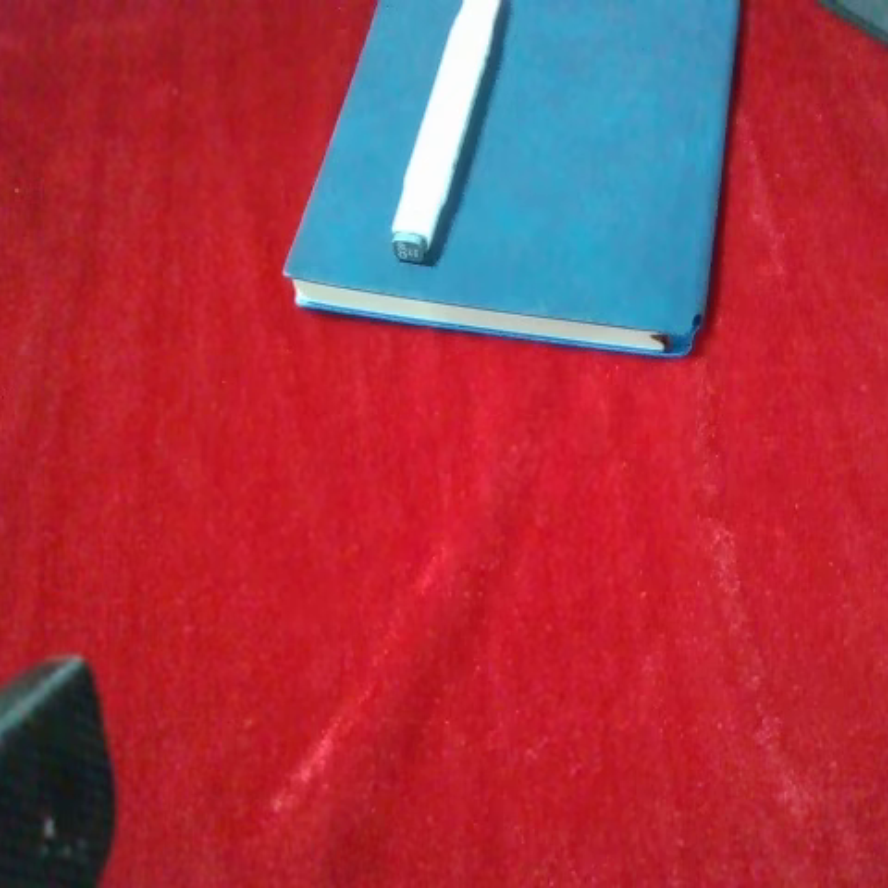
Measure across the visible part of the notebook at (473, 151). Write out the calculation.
True size: about 15.6 cm
Edges: (334, 135), (720, 181)
Apparent size = sqrt((720 - 334)^2 + (181 - 135)^2) = 389 px
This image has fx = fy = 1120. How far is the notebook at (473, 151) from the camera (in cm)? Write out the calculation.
Distance = focal length * true size / apparent size = 1120 * 15.6 / 389 = 44.9 cm
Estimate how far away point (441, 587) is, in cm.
37.5
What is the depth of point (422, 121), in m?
0.461
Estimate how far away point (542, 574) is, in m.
0.377
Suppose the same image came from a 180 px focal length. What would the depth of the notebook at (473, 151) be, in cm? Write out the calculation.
Distance = focal length * true size / apparent size = 180 * 15.6 / 389 = 7.2 cm
